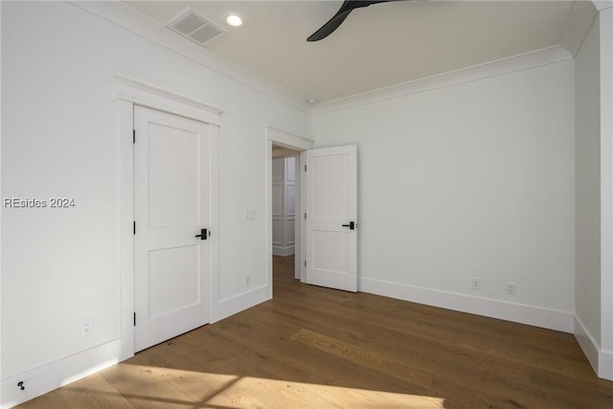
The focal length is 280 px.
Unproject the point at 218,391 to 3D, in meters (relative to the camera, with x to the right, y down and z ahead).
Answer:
(-0.60, 1.28, 1.91)

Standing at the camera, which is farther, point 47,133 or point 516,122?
point 516,122

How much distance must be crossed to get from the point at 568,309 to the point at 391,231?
1.94m

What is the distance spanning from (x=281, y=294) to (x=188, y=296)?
1463 mm

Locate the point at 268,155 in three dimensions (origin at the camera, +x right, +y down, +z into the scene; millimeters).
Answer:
(-500, -646, 3682)

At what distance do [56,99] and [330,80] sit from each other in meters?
2.76

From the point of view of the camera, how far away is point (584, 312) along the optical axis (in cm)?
246

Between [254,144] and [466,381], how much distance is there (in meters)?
3.11

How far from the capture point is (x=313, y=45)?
2.76m

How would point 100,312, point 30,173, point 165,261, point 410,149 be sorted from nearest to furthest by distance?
1. point 30,173
2. point 100,312
3. point 165,261
4. point 410,149

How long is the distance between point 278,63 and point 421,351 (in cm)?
324

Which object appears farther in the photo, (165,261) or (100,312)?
(165,261)

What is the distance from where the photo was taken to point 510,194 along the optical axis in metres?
3.09

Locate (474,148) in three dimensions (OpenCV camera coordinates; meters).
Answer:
(1.99, -0.66, 3.30)

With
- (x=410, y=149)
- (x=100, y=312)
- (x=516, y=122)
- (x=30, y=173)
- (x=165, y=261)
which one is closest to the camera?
(x=30, y=173)

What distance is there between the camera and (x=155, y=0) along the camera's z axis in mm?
2145

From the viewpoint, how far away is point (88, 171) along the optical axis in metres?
2.08

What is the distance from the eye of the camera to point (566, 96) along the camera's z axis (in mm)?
2818

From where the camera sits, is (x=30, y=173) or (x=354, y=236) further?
(x=354, y=236)

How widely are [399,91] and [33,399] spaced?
456 cm

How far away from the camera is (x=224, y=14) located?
233 centimetres

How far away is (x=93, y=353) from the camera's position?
2.10 metres

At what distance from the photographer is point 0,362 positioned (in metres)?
1.69
